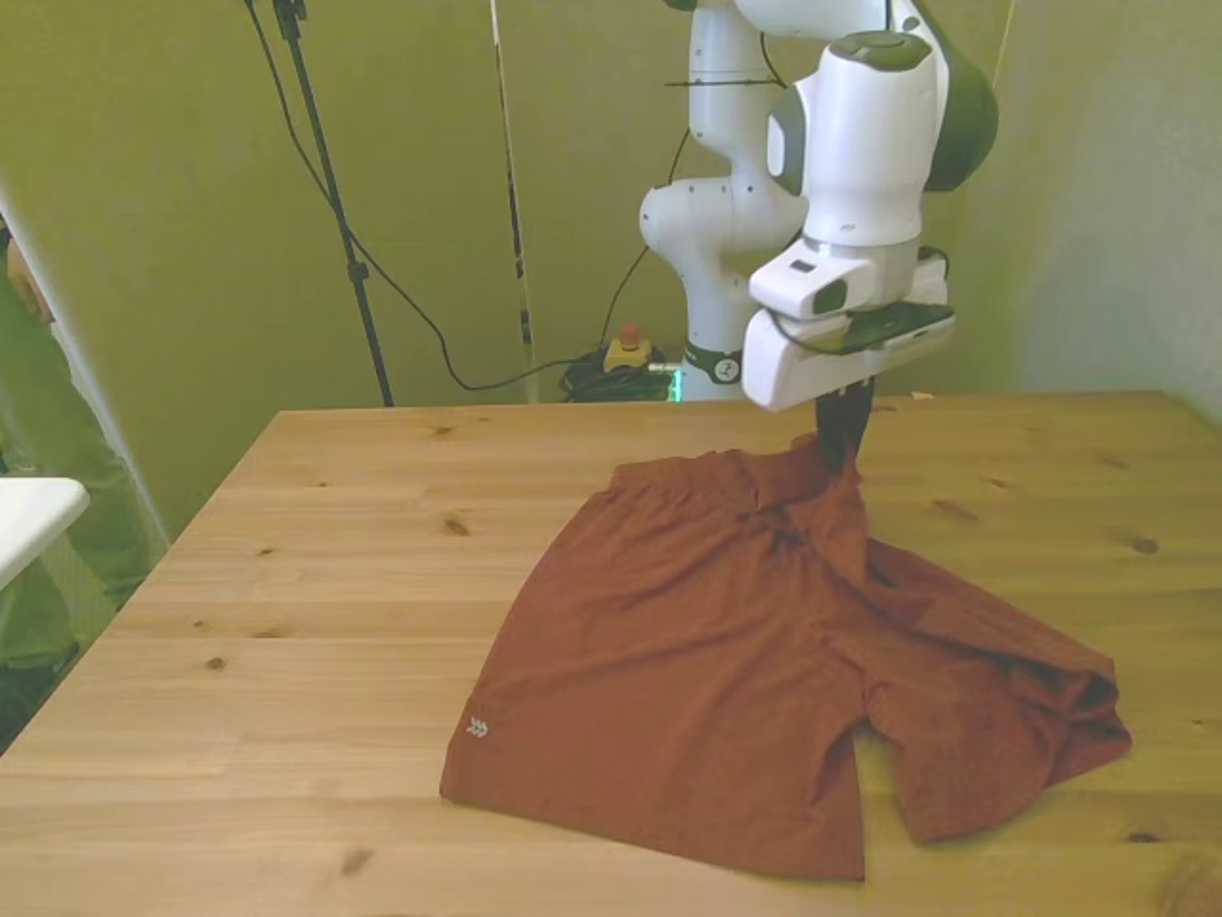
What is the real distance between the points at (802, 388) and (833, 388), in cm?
3.6
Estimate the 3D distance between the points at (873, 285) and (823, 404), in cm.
12.2
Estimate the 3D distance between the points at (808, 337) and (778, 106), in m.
0.182
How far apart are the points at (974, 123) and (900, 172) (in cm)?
11.8
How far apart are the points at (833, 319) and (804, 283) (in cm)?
3.8
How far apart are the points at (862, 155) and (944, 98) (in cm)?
12.7
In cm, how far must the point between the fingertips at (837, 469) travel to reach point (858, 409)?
6.6
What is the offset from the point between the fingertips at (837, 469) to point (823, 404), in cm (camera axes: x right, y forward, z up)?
-2.6, -4.9, 5.6
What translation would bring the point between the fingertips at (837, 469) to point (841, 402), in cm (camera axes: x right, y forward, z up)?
-1.4, -5.6, 5.7
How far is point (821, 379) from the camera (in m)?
0.590
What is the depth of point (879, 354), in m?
0.611
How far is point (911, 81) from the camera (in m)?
0.477
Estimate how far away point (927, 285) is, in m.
0.603
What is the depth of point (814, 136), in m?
0.518
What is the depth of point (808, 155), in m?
0.531
